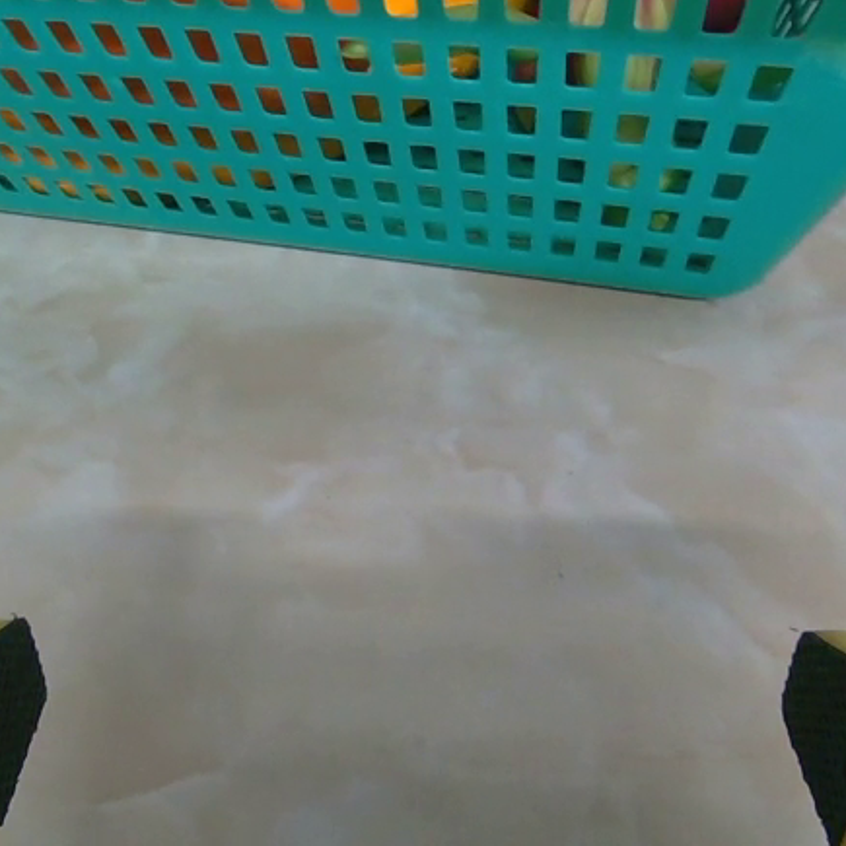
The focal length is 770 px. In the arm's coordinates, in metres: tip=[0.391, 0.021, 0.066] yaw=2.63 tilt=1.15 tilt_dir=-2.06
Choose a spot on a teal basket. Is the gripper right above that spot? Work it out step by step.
Teal basket: pixel (382, 129)
Going straight down, the gripper lands at: (422, 772)
Error right in the picture ≈ -0.007 m
Error up in the picture ≈ 0.112 m
Picture right, in the arm's axes = (cos(yaw), sin(yaw)) = (cos(2.63), sin(2.63)) = (-0.872, 0.490)
Picture up, in the arm's axes = (-sin(yaw), cos(yaw)) = (-0.490, -0.872)
Move = error right × picture right + error up × picture up = -0.007 × (-0.872, 0.490) + 0.112 × (-0.490, -0.872) = (-0.049, -0.101) m
New position = tip + move = (0.391, 0.021) + (-0.049, -0.101) = (0.342, -0.080) m
Length of the move = √((-0.049)² + (-0.101)²) = 0.112 m
Lined up (within 0.02 m)? 0.112 ≥ 0.02, so no
